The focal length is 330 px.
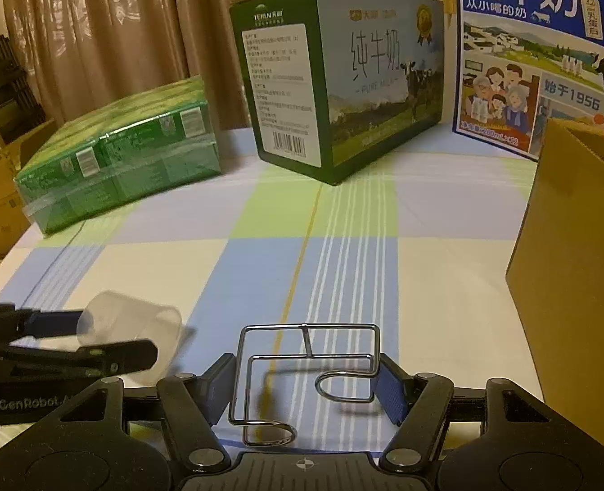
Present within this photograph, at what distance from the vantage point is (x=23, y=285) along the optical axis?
0.950ft

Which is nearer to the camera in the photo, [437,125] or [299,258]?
[299,258]

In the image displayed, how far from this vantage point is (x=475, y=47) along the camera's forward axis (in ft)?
1.120

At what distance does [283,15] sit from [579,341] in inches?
12.94

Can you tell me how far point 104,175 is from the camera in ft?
1.121

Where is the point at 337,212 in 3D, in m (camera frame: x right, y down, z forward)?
(0.033, -0.031, 0.310)

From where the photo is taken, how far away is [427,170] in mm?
357

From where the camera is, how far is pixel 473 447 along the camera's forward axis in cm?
5.2

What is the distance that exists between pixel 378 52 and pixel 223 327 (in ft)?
0.999

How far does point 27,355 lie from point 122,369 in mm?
53

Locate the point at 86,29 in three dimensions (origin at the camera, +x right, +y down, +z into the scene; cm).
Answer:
(-93.7, -98.1, 103.2)

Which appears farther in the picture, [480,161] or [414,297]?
[480,161]

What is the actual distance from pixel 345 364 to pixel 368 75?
10.93 inches

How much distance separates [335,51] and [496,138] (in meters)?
0.267

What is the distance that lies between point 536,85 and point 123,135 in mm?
490

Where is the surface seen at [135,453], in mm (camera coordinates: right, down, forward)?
(-33, 39, 50)

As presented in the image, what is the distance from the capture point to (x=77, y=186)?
0.335 m

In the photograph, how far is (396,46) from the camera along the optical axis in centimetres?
32.4

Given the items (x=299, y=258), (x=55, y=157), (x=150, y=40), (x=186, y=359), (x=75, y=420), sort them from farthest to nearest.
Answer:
(x=150, y=40) → (x=55, y=157) → (x=299, y=258) → (x=186, y=359) → (x=75, y=420)

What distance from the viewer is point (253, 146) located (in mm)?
452

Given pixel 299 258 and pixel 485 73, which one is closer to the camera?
pixel 299 258

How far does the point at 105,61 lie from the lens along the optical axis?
45.32 inches

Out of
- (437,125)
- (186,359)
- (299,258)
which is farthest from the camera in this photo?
(437,125)
